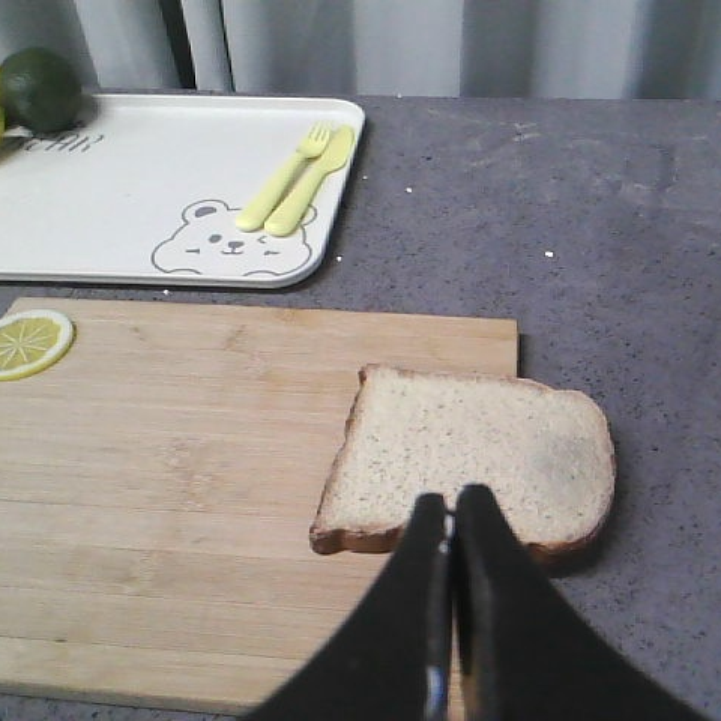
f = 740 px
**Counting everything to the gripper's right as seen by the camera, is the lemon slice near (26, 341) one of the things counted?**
no

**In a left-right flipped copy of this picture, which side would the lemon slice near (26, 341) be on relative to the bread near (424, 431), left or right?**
right

